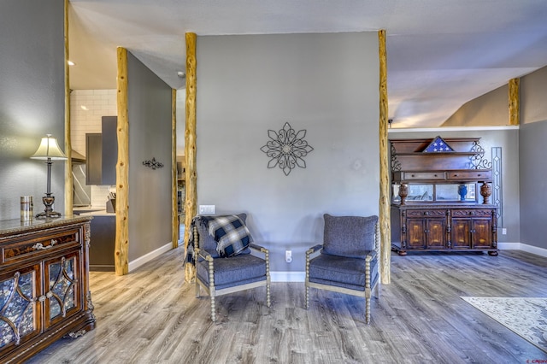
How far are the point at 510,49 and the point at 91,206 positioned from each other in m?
7.60

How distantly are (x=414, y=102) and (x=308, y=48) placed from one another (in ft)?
15.6

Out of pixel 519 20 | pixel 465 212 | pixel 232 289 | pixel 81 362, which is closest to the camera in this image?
pixel 81 362

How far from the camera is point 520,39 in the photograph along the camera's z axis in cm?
405

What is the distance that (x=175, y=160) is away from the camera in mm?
5965

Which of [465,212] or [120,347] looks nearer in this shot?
[120,347]

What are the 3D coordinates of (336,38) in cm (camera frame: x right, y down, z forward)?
(86, -195, 381)

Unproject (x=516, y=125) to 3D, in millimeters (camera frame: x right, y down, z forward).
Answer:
(4762, -1113, 5488)

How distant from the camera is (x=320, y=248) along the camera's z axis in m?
3.25

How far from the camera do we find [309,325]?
8.66 ft

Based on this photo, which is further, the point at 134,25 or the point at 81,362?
the point at 134,25

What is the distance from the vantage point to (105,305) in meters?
3.08

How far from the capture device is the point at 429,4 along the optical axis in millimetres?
3246

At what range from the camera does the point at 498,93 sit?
614 cm

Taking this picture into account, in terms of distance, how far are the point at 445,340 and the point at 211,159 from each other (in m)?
3.20

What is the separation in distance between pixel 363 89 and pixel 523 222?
440cm

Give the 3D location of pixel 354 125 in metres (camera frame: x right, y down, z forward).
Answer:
(1.09, -0.77, 3.79)

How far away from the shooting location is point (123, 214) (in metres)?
4.15

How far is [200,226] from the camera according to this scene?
3.29m

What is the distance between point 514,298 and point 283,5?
4.23 m

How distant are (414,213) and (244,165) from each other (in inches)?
129

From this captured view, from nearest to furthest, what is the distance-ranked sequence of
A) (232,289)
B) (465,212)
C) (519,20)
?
(232,289) < (519,20) < (465,212)

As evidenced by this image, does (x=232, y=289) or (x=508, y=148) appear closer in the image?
(x=232, y=289)
